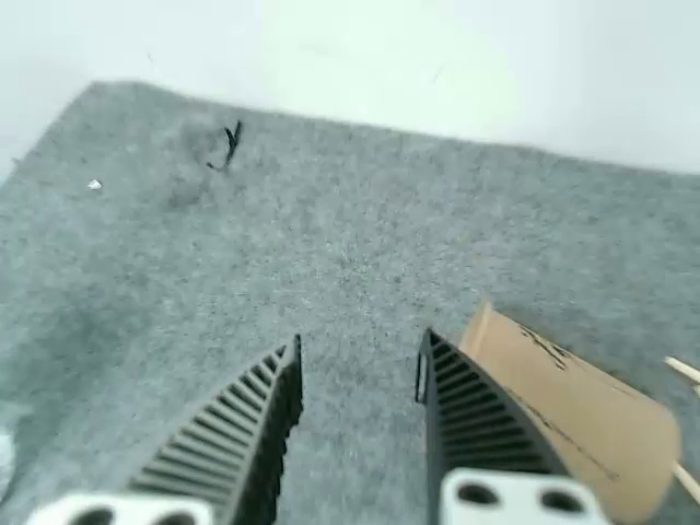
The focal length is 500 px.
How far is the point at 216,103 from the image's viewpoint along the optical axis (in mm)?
353

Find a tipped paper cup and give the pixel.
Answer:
[574,404]

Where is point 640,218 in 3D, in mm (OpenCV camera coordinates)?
(174, -22, 288)

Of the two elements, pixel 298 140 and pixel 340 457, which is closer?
pixel 340 457

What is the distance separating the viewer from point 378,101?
34.6 cm

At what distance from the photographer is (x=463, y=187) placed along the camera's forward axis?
305 millimetres

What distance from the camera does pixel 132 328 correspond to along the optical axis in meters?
0.279

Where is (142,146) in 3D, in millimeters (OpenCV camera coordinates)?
(-133, -75, 340)

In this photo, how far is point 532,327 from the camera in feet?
0.890

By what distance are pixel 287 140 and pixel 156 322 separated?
0.468ft

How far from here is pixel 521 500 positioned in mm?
70

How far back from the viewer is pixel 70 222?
31.5 cm

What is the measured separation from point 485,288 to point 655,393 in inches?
3.88

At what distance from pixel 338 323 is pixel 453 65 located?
0.580ft

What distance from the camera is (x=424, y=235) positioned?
0.296 meters

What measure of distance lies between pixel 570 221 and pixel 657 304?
6.3cm
